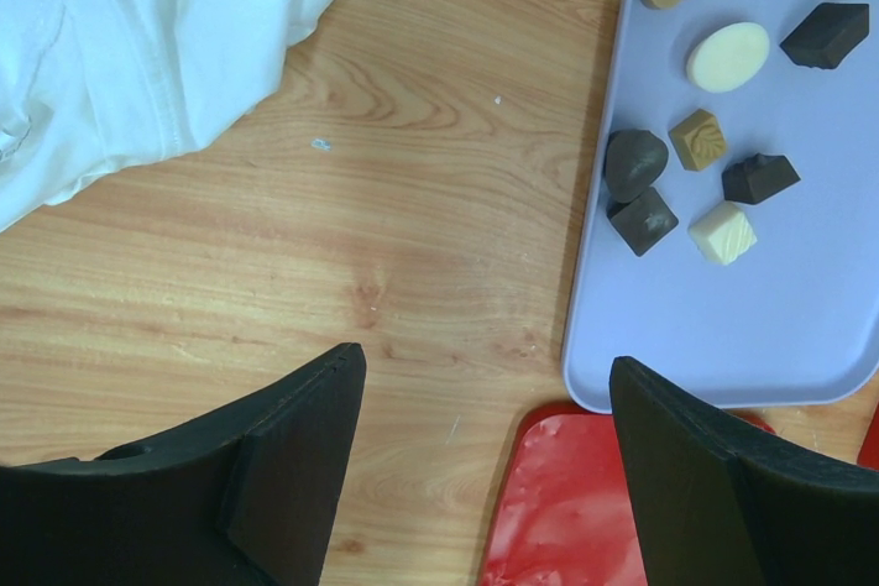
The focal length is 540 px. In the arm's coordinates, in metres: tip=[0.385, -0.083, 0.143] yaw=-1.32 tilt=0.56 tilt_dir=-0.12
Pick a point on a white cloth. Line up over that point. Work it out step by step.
White cloth: pixel (109, 78)
Spot straight below the gripper: (433, 243)
Gap right in the image ≈ -0.107 m
Gap up in the image ≈ 0.074 m
Image right, in the arm's axes = (cos(yaw), sin(yaw)) = (cos(-1.32), sin(-1.32)) = (0.248, -0.969)
Image up, in the arm's axes = (-sin(yaw), cos(yaw)) = (0.969, 0.248)
Move = gap right × image right + gap up × image up = -0.107 × (0.248, -0.969) + 0.074 × (0.969, 0.248) = (0.045, 0.122) m
New position = tip + move = (0.385, -0.083) + (0.045, 0.122) = (0.430, 0.039) m
Length of the move = √(0.045² + 0.122²) = 0.130 m
Lined up already (within 0.02 m)? 0.130 ≥ 0.02, so no
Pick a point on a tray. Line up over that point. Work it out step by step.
Tray: pixel (764, 331)
Spot straight below the gripper: (433, 243)
Gap right in the image ≈ 0.204 m
Gap up in the image ≈ -0.066 m
Image right, in the arm's axes = (cos(yaw), sin(yaw)) = (cos(-1.32), sin(-1.32)) = (0.248, -0.969)
Image up, in the arm's axes = (-sin(yaw), cos(yaw)) = (0.969, 0.248)
Move = gap right × image right + gap up × image up = 0.204 × (0.248, -0.969) + (-0.066) × (0.969, 0.248) = (-0.013, -0.214) m
New position = tip + move = (0.385, -0.083) + (-0.013, -0.214) = (0.372, -0.297) m
Length of the move = √((-0.013)² + (-0.214)²) = 0.214 m
Lined up already (within 0.02 m)? 0.214 ≥ 0.02, so no
